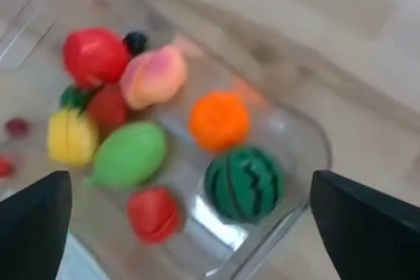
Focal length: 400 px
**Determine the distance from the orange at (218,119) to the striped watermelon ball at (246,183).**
around 6.0 cm

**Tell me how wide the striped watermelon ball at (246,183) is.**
around 5.6 cm

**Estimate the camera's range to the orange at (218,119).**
around 32.4 cm

